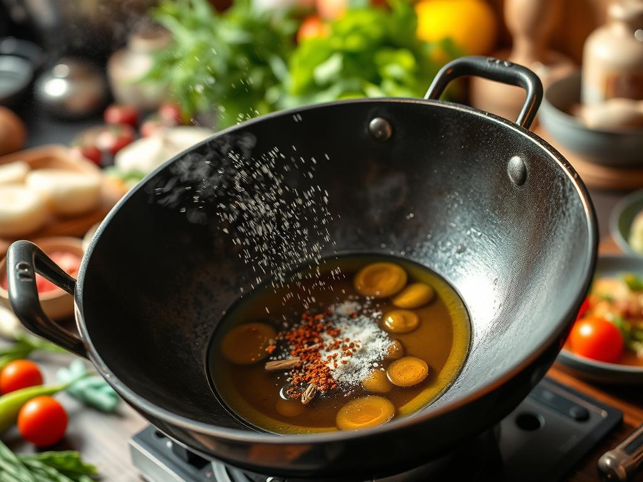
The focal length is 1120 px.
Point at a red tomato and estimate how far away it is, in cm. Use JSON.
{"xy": [43, 421], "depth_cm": 74.1}
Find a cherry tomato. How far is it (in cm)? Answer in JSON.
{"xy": [596, 340], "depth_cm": 74.7}
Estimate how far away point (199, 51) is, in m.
1.11
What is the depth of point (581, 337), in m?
0.75
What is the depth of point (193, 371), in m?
0.69
